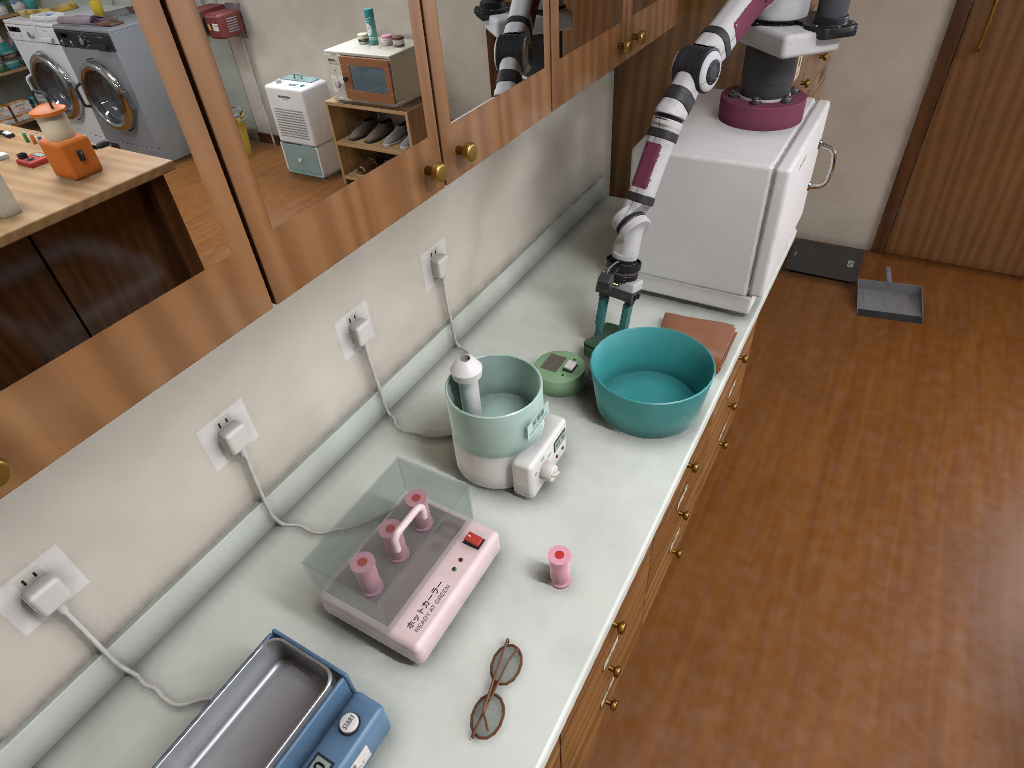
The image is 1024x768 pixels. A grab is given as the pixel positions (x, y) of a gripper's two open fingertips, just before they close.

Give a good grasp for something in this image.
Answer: [[542, 567], [577, 567]]

